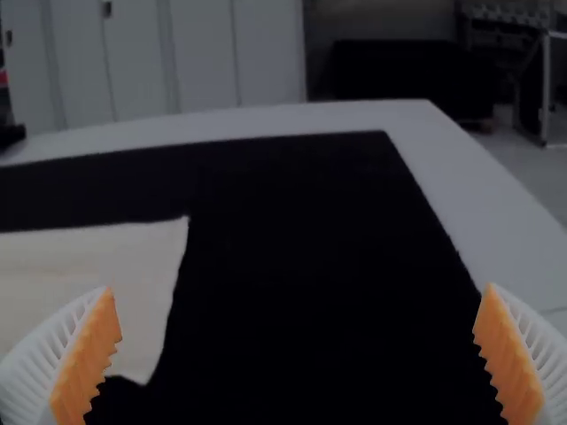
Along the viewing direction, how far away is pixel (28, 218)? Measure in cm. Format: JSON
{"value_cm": 64}
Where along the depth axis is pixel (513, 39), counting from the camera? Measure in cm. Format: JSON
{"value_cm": 340}
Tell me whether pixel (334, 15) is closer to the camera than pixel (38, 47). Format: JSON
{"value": false}
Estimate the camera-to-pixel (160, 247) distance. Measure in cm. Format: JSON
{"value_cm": 55}
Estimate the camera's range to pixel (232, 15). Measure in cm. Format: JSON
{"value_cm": 315}
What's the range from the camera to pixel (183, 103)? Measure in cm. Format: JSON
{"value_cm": 345}
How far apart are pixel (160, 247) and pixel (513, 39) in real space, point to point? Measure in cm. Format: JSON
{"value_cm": 382}
